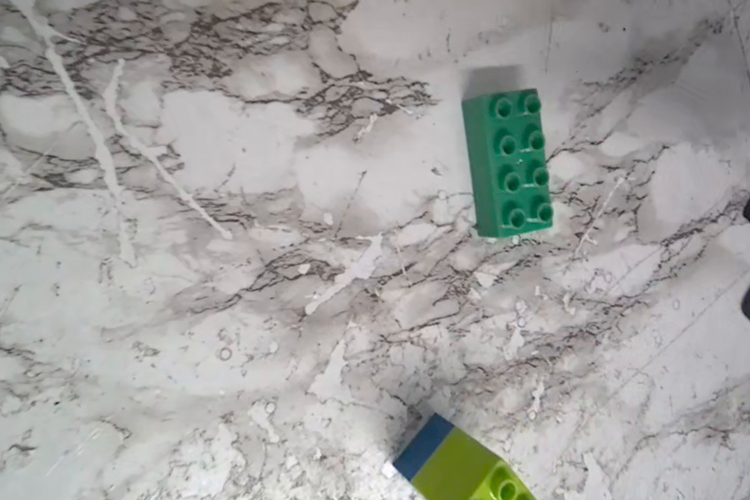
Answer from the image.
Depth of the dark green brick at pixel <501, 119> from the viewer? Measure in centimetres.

26.8 cm or so.

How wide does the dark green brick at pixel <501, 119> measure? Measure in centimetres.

My estimate is 3.5 cm.

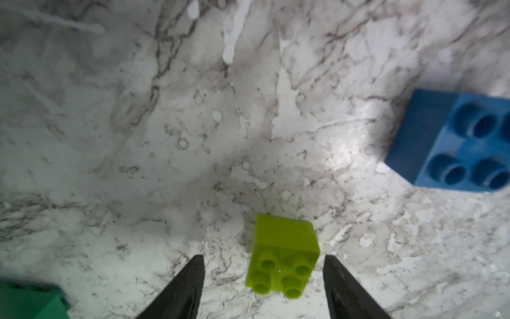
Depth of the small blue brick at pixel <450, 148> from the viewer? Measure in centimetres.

6.4 cm or so.

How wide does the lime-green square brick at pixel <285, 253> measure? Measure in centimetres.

My estimate is 3.0 cm.

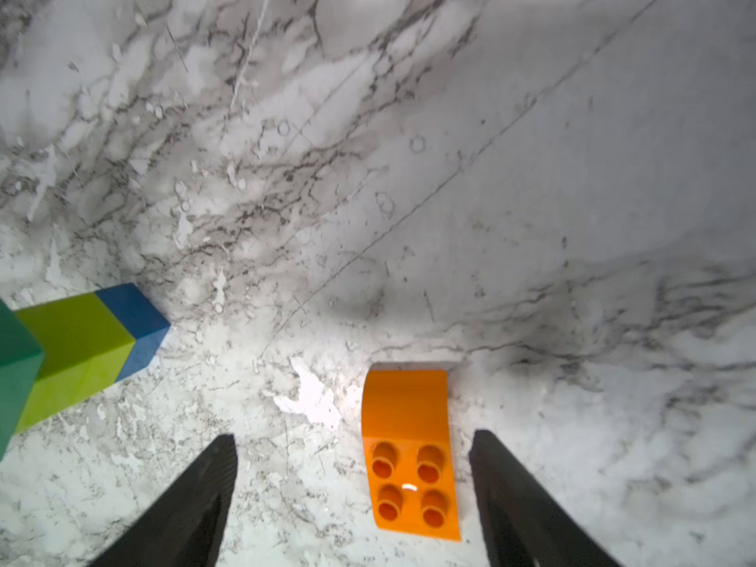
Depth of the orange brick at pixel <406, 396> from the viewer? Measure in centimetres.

12.1 cm or so.

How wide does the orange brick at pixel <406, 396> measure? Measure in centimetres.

My estimate is 3.2 cm.

